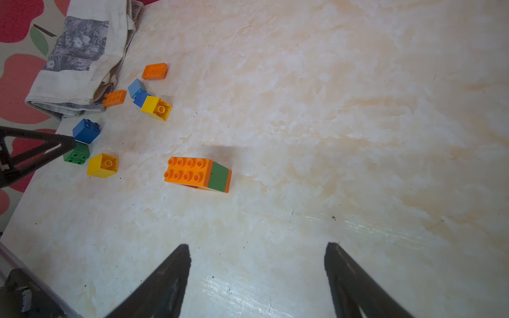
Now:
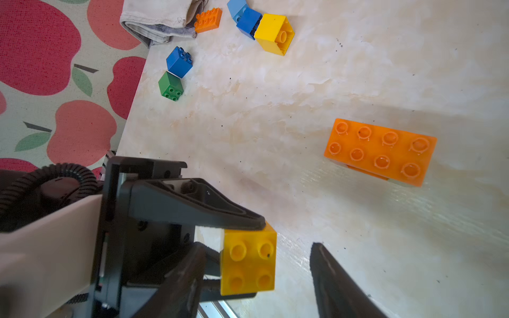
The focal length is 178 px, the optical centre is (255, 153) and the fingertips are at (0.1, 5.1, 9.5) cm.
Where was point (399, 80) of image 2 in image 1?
[222, 131]
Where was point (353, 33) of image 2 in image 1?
[202, 106]
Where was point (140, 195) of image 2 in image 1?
out of view
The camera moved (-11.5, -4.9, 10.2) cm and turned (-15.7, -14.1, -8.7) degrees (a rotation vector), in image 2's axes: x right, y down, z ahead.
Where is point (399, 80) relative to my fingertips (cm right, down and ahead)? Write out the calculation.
Same point in image 1: (222, 131)
Lens distortion: small
Without the rotation = (222, 131) rotated by (15.7, 14.1, 8.7) degrees = (273, 77)
Parallax in x = 273 - 399 = -126 px
Pixels from centre = 273 - 255 = 18 px
Depth = (focal length * move right - pixels from centre * move ahead) / parallax = (178 * (-11.5) - 18 * 10.2) / (-126) = (-2047 - 183.6) / (-126) = -2230.6 / (-126) = 17.7 cm
Right of the camera ~ 14.3 cm
Down from the camera ~ -6.7 cm
From the fingertips = (right, down, depth) - fingertips = (14.3, -6.7, 17.7) - (0.1, 5.1, 9.5) = (14.2, -11.8, 8.2) cm
Would the fingertips close on that exact spot? no
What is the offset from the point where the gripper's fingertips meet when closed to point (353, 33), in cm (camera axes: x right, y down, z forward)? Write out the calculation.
Same point in image 1: (202, 106)
Lens distortion: small
Without the rotation = (202, 106) rotated by (15.7, 14.1, 8.7) degrees = (256, 46)
Parallax in x = 256 - 353 = -97 px
Pixels from centre = 256 - 255 = 1 px
Depth = (focal length * move right - pixels from centre * move ahead) / parallax = (178 * (-11.5) - 1 * 10.2) / (-97) = (-2047 - 10.2) / (-97) = -2057.2 / (-97) = 21.2 cm
Right of the camera ~ 11.6 cm
Down from the camera ~ -13.3 cm
From the fingertips = (right, down, depth) - fingertips = (11.6, -13.3, 21.2) - (0.1, 5.1, 9.5) = (11.5, -18.4, 11.7) cm
Would the fingertips close on that exact spot? no
